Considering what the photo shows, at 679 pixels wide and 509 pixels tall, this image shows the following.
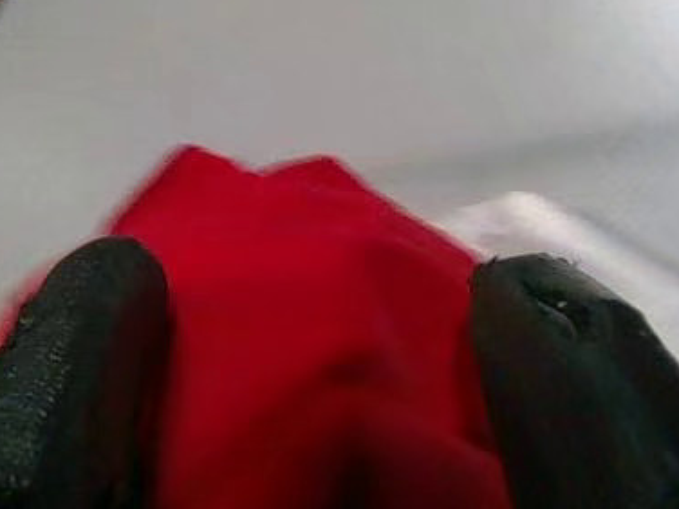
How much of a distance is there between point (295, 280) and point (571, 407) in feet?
0.142

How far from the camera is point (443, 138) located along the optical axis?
228 mm

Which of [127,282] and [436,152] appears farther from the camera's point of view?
[436,152]

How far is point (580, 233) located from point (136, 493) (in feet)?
0.446

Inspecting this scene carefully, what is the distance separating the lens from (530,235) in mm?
187

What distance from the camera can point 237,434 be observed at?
84 millimetres

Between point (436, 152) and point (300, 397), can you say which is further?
point (436, 152)

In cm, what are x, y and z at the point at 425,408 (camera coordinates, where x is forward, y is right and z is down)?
(9.5, 1.1, 1.9)

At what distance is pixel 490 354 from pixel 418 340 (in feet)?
0.047

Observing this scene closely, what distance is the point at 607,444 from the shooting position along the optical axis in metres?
0.067

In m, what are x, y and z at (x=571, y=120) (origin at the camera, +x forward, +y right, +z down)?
(0.206, 0.063, -0.037)

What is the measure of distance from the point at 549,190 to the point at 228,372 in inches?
5.28

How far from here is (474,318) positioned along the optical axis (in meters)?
0.097

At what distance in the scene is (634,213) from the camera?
18.6 centimetres

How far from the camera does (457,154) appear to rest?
0.731ft

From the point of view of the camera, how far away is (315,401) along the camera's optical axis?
88 mm

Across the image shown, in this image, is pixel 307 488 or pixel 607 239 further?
pixel 607 239

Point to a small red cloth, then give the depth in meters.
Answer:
(286, 257), 0.108 meters
